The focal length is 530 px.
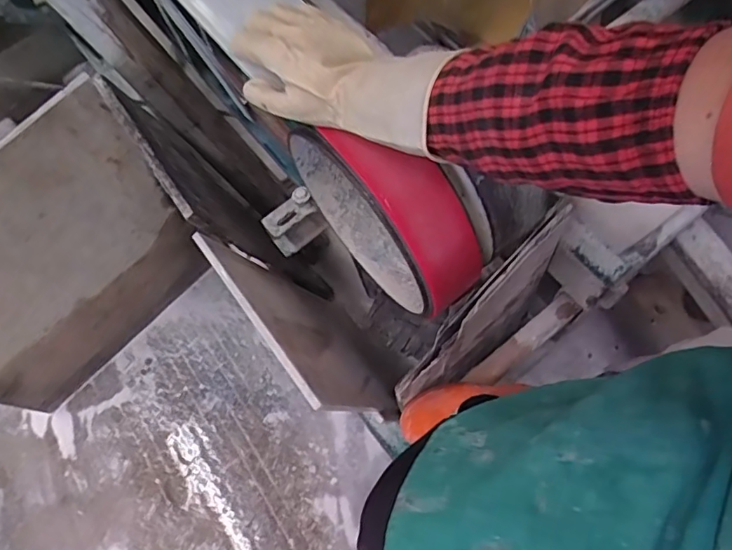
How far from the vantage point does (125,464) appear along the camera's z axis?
3.823ft

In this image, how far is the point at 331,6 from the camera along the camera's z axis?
93.0cm

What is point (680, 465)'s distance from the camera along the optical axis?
0.39 metres

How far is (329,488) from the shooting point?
111.6 cm

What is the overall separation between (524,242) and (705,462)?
0.33m

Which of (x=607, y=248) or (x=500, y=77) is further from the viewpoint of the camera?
(x=607, y=248)

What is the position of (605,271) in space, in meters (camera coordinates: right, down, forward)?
(0.332, -0.005, 0.734)

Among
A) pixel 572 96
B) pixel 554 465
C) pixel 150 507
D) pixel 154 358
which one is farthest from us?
pixel 154 358

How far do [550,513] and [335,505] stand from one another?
792 mm

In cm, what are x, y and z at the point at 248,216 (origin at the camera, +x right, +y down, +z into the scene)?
(-24.8, -12.4, 111.8)

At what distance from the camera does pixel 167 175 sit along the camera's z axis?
0.72 meters

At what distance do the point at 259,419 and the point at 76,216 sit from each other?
1.854 ft

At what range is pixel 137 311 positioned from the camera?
121.5 centimetres

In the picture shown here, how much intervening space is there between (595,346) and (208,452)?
0.89 metres

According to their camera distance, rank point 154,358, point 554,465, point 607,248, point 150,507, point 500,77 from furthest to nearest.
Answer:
1. point 154,358
2. point 150,507
3. point 607,248
4. point 554,465
5. point 500,77

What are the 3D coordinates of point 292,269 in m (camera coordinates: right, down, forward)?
(-0.145, -0.012, 1.052)

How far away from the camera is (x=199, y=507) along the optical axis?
1122mm

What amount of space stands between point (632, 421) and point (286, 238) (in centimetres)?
62.0

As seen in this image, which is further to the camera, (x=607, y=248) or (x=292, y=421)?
(x=292, y=421)

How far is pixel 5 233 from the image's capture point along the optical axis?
0.83 meters

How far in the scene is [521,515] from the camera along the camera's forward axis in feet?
1.32

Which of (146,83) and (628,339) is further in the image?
(628,339)

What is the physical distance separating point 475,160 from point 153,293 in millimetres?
1015
